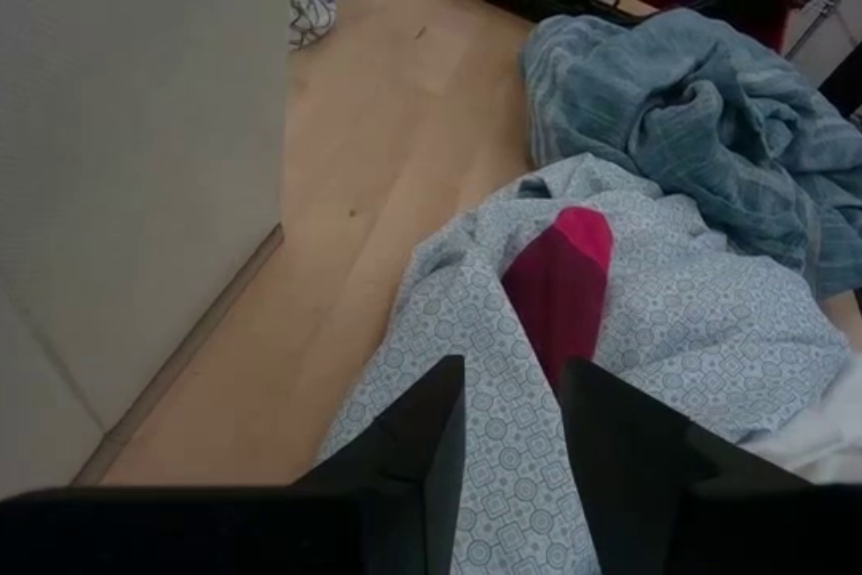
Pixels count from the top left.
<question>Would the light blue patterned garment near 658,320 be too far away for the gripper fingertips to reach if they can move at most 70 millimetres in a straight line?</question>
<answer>Yes</answer>
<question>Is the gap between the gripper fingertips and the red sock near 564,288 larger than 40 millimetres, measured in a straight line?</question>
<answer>Yes</answer>
